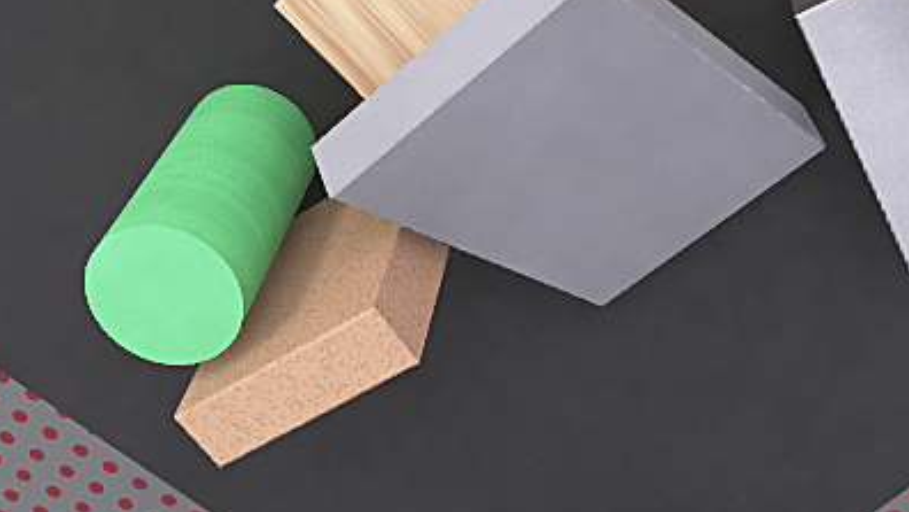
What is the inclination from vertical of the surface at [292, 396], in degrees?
90
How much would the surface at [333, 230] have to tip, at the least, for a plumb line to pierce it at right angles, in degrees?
90
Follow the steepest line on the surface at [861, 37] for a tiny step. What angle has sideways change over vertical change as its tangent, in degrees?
90
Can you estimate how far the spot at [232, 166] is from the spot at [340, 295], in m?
0.05
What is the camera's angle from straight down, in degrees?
30
